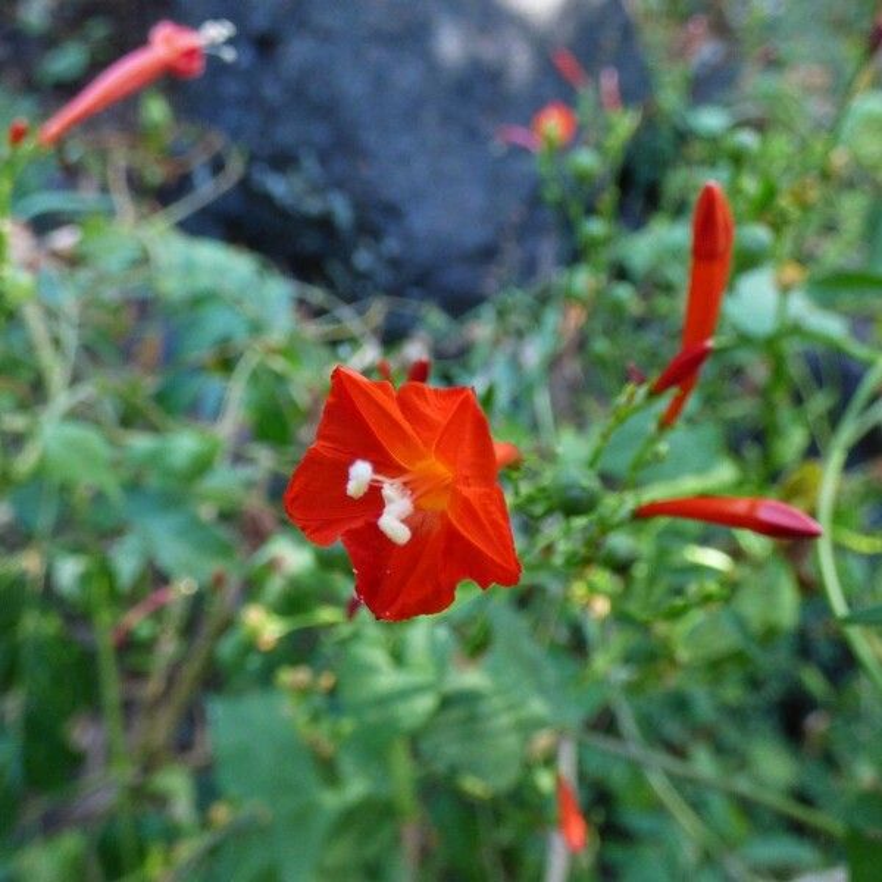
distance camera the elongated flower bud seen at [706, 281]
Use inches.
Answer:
5.4 inches, roughly.
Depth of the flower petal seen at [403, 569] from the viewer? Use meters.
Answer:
0.116 meters.
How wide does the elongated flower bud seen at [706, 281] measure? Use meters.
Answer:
Looks like 0.003 meters.
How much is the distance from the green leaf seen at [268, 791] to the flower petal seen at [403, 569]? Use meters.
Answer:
That's roughly 0.064 meters.
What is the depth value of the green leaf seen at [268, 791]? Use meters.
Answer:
Roughly 0.170 meters.
